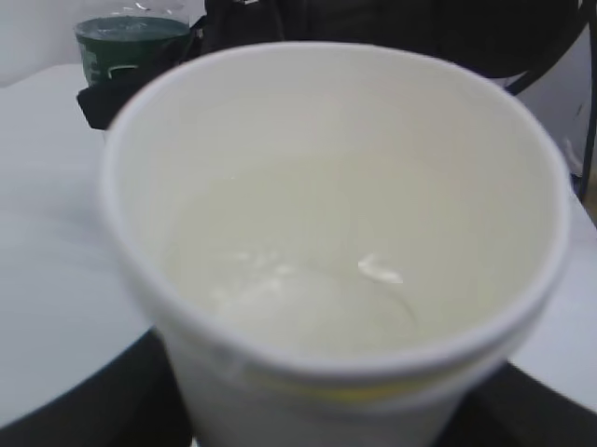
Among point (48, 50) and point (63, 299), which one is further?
point (48, 50)

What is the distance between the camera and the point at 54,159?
361 millimetres

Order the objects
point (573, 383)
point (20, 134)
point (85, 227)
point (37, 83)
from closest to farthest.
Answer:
point (573, 383), point (85, 227), point (20, 134), point (37, 83)

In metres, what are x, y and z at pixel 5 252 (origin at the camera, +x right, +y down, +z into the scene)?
(-0.170, 0.026, 0.269)

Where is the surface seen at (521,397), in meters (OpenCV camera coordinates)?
(0.033, 0.028, 0.068)

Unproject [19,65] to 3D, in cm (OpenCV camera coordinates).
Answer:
(-31.4, -16.0, 52.0)

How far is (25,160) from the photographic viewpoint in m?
0.357

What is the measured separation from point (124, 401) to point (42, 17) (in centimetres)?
57.3

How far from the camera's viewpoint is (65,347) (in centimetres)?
21.5

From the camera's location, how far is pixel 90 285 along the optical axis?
250mm

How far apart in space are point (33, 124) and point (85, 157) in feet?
0.292

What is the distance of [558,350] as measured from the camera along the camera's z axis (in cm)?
23.1

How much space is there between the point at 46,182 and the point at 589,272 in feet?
1.205

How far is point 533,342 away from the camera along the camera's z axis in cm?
23.3

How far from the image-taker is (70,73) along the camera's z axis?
20.86 inches

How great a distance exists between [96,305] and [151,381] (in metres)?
0.187

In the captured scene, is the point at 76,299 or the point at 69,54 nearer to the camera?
the point at 76,299

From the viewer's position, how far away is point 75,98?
1.535 feet

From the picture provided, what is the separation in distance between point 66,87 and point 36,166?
0.179 m

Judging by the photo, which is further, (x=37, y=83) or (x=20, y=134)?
(x=37, y=83)

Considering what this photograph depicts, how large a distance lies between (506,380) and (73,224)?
283 millimetres

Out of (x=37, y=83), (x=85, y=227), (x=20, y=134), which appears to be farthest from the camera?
(x=37, y=83)

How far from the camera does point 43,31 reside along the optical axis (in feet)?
1.713
